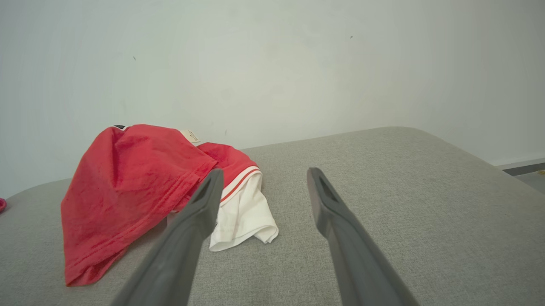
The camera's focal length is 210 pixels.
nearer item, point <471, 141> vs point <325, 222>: point <325, 222>
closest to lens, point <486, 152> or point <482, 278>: point <482, 278>
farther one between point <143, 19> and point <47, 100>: point <47, 100>
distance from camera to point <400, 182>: 29.4 cm
